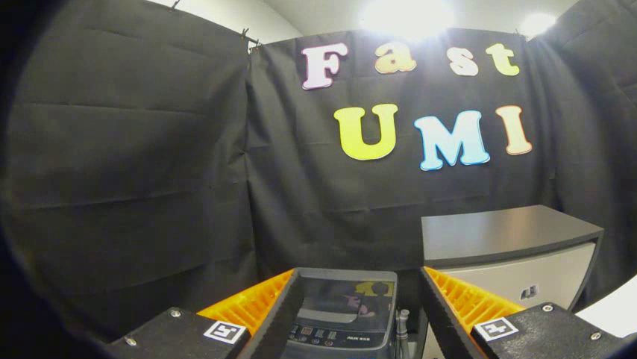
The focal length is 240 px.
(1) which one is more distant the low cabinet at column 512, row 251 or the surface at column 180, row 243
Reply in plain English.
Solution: Comparing the surface at column 180, row 243 and the low cabinet at column 512, row 251, the more distant object is the surface at column 180, row 243.
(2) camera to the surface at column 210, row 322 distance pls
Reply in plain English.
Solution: The surface at column 210, row 322 is at a depth of 7.6 cm.
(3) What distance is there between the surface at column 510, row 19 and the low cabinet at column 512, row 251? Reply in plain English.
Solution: The vector from the surface at column 510, row 19 to the low cabinet at column 512, row 251 has a length of 290.9 cm.
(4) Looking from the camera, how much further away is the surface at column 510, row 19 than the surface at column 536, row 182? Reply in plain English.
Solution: The distance from the camera to the surface at column 510, row 19 minus the distance to the surface at column 536, row 182 comes out to 54.3 cm.
